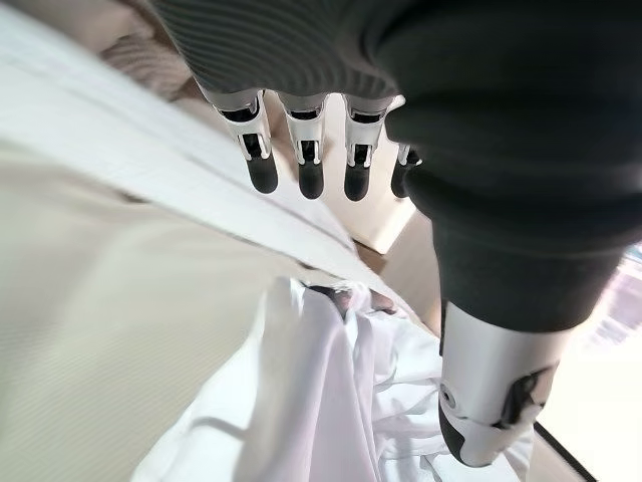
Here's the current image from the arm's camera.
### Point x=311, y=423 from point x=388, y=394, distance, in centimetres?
10.6 centimetres

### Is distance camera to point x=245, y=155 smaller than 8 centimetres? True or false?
false

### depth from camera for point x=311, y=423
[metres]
0.121 metres

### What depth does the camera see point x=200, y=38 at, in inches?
2.5 inches

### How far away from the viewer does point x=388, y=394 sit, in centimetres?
21.3 centimetres

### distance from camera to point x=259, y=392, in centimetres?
13.4 centimetres

